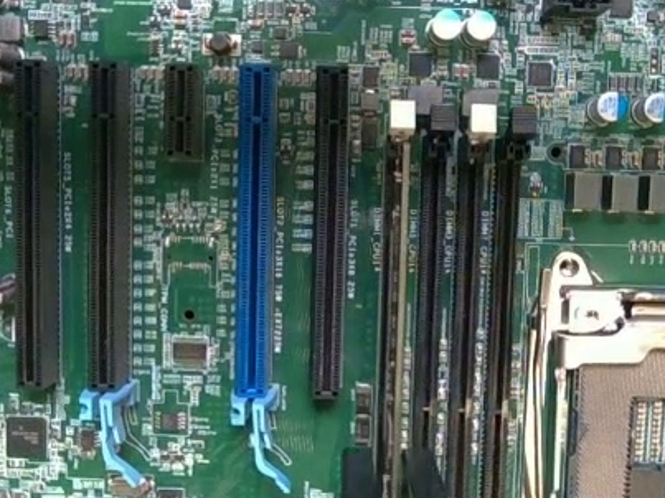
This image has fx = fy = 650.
1. In three-dimensional space, how far apart are the ram near x=388, y=319 and the green motherboard near x=195, y=4?
Roughly 10.5 centimeters
2. How far into the scene is the point at x=652, y=221, counting from the camera?
Roughly 18.4 centimeters
3. In this picture, how far from the camera is the point at x=584, y=81?
Roughly 18.1 centimeters
4. How far from the camera would you say the ram near x=388, y=319 is?
Roughly 18.7 centimeters
5. Estimate the camera's range to the green motherboard near x=195, y=4.
Roughly 18.1 centimeters
6. What's the 3D distance the point at x=365, y=357 to the point at x=584, y=81?
Roughly 10.0 centimeters
7. From this vantage point, how far off is the point at x=235, y=104?
Roughly 18.3 centimeters
